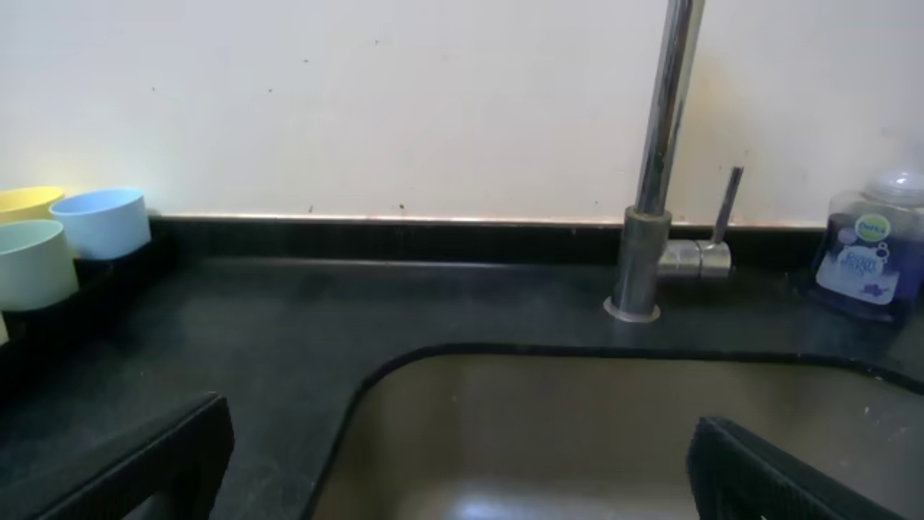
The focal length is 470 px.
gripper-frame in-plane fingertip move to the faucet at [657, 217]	right by 16 cm, then down by 7 cm
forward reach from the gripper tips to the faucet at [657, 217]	29 cm
